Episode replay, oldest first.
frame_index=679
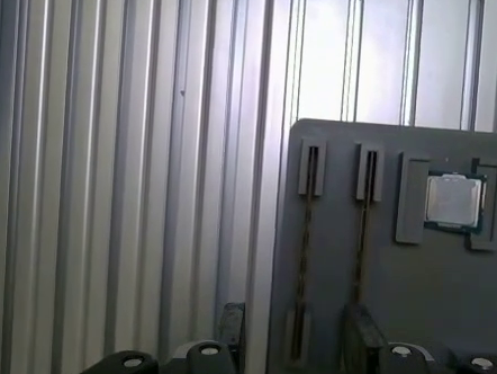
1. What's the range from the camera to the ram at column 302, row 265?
29.6cm
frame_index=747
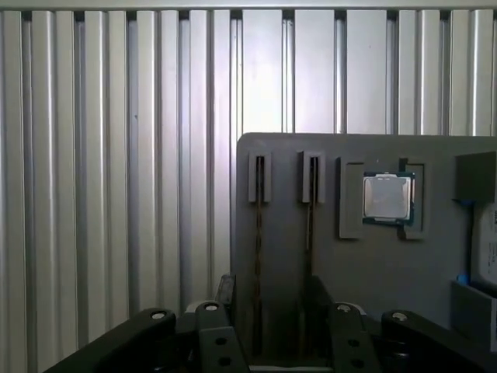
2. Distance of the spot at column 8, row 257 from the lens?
23.6cm
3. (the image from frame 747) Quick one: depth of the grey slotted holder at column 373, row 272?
22.6cm
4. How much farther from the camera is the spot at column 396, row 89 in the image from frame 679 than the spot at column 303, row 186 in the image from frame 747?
8.7cm
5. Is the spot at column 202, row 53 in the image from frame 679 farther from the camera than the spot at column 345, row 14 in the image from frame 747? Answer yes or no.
yes
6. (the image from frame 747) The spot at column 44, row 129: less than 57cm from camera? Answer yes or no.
yes
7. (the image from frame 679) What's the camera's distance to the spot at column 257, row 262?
30.8cm
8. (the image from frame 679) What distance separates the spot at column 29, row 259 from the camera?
33.1cm
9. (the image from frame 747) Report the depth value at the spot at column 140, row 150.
23.2cm
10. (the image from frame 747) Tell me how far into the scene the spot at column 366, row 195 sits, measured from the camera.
21.8cm
